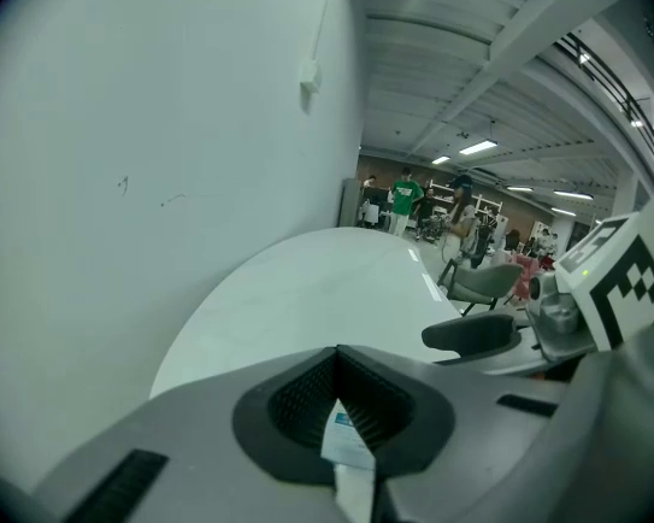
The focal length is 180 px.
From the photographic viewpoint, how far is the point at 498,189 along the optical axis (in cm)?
358.0

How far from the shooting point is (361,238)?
32.93 inches

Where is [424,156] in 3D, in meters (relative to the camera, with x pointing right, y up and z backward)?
(2.484, 2.707, -3.904)

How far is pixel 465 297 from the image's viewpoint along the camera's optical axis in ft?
3.578

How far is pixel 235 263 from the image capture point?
423 mm

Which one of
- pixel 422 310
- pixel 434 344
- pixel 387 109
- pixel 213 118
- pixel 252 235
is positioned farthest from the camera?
pixel 387 109

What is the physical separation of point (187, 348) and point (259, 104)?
502 millimetres

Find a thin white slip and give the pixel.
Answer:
(347, 440)

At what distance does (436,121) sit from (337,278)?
146.81 inches

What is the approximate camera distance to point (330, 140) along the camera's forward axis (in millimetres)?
896

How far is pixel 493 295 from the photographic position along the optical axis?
945mm

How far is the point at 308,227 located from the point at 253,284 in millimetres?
592

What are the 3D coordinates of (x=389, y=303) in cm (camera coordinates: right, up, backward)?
(14.0, -9.4, -39.1)

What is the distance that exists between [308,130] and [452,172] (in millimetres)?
4992

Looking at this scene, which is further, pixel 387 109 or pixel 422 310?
pixel 387 109

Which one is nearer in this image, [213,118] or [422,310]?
[213,118]

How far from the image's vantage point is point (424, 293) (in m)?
0.447

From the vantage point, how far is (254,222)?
462 millimetres
